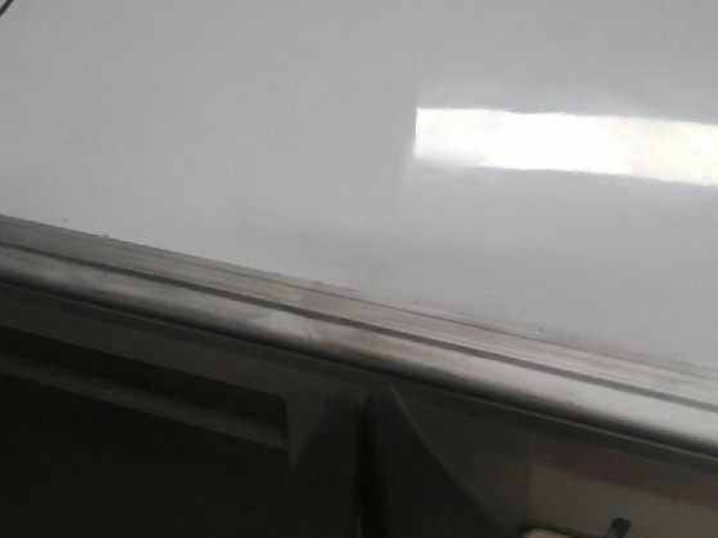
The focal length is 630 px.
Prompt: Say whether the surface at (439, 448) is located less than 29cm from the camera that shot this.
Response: yes

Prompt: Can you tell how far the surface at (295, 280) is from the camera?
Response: Close to 18.9cm.

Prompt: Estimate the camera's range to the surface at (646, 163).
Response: Its depth is about 19.0cm.

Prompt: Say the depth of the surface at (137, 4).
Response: I'd estimate 23.2cm.

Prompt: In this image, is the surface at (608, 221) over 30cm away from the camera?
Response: no

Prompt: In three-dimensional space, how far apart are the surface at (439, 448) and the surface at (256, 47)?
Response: Approximately 14.6cm.

